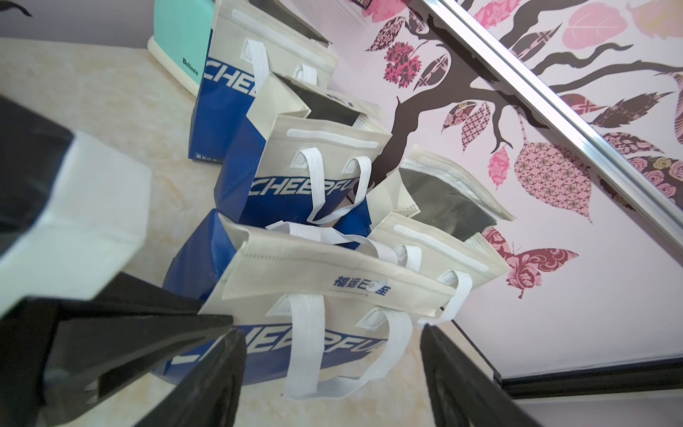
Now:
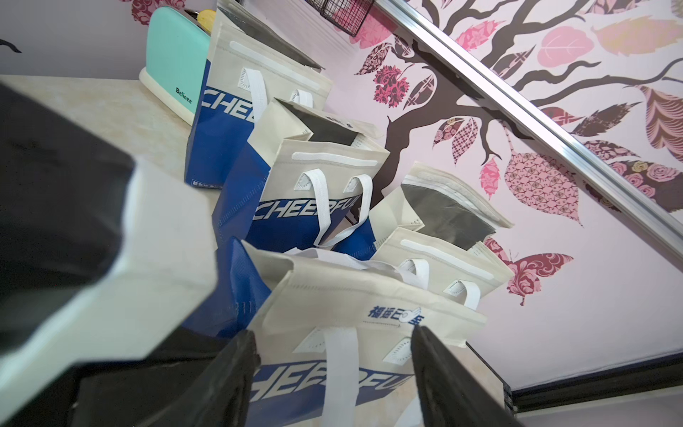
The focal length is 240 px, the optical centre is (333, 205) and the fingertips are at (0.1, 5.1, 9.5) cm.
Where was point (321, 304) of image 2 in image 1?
[283, 272]
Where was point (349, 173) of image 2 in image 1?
[347, 154]
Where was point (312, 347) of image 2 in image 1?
[284, 311]
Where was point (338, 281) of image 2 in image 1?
[297, 252]
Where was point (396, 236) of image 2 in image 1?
[389, 220]
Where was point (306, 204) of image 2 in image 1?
[303, 182]
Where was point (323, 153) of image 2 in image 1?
[320, 132]
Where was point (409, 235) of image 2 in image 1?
[403, 221]
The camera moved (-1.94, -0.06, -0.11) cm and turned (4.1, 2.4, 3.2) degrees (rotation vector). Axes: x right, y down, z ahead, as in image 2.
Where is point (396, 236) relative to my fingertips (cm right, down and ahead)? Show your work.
In image 1: (389, 220)
Lens distortion: small
With the camera's turn undone = (389, 220) rotated by (-4.1, -2.4, -3.2) degrees = (380, 234)
Parallax in x = 380 − 396 = -16 px
Pixels from centre = 380 − 333 = 47 px
Depth = (focal length × move right − pixels from centre × move ahead) ÷ parallax = (240 × (-1.94) − 47 × (-0.11)) ÷ (-16) = (-465.6 − (-5.17)) ÷ (-16) = -460.43 ÷ (-16) = 28.8 cm
Right of the camera ≈ 7.6 cm
Down from the camera ≈ 3.4 cm
Offset = (right, down, depth) − fingertips = (7.6, 3.4, 28.8) − (0.1, 5.1, 9.5) = (7.5, -1.7, 19.3) cm
Between the fingers? no
